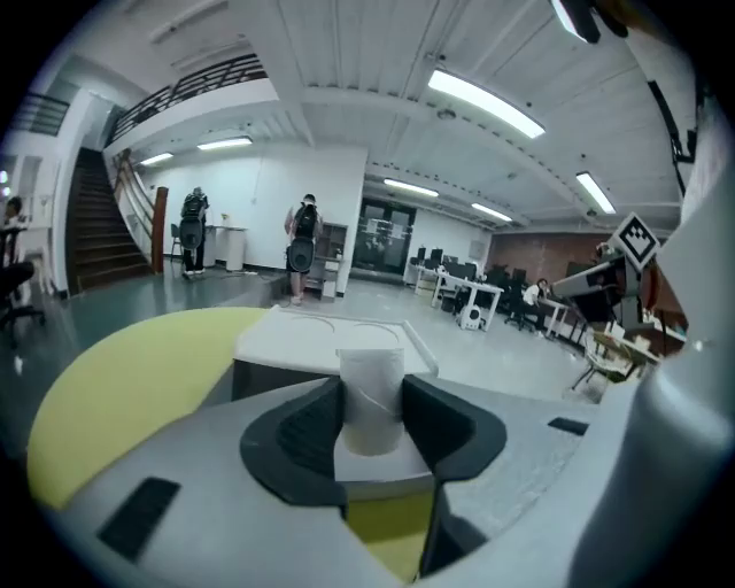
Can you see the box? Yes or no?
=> Yes
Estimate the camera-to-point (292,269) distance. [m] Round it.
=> 2.3
